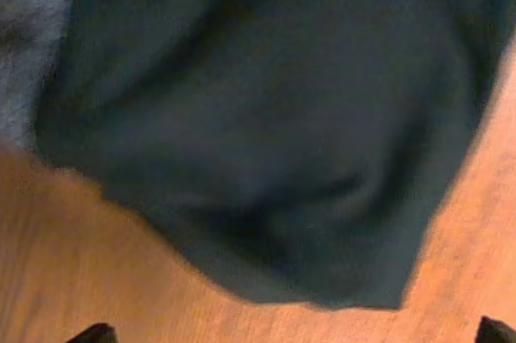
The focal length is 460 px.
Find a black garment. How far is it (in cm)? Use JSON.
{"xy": [265, 94], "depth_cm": 17.1}
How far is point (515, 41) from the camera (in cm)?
18.2
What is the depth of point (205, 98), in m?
0.171
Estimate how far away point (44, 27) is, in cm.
16.2
